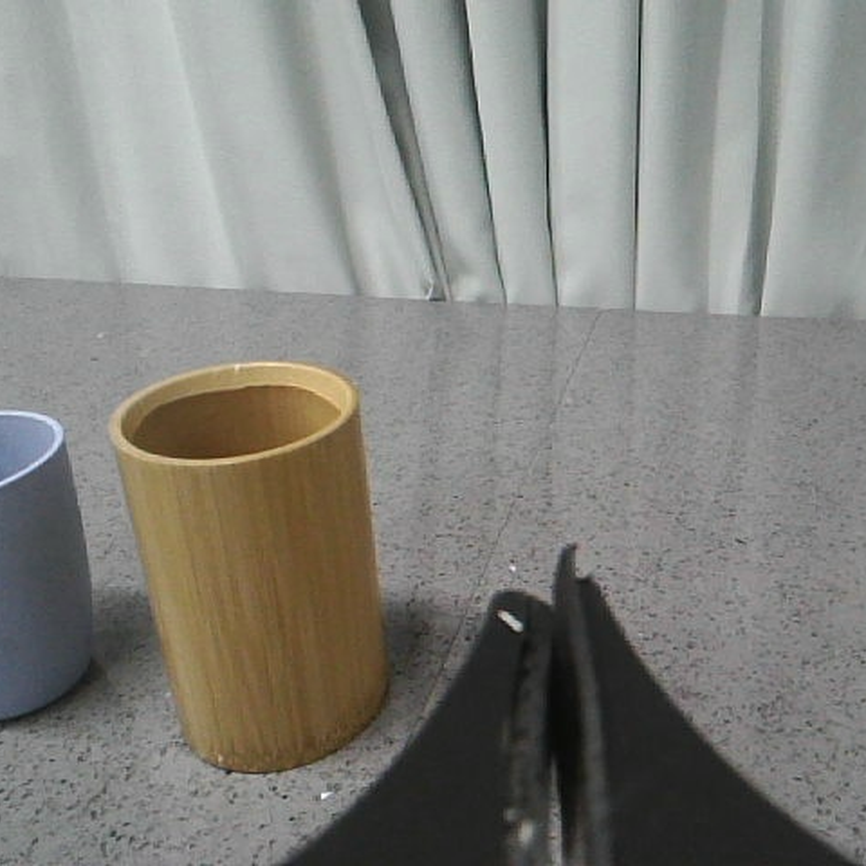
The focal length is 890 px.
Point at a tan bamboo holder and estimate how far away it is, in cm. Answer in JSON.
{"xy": [251, 563], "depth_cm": 29.1}
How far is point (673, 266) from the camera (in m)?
0.775
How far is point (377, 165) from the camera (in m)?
0.788
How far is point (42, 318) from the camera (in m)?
0.802
